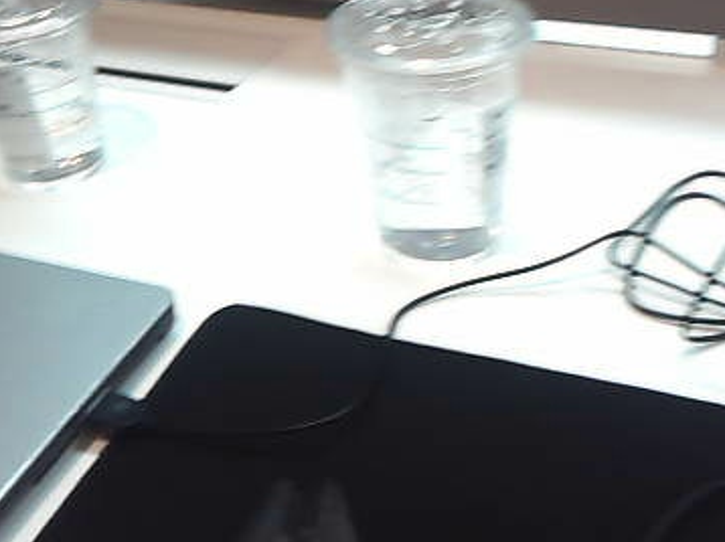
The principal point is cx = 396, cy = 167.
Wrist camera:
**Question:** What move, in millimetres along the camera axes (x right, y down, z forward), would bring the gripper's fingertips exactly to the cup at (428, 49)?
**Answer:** [23, -88, 303]

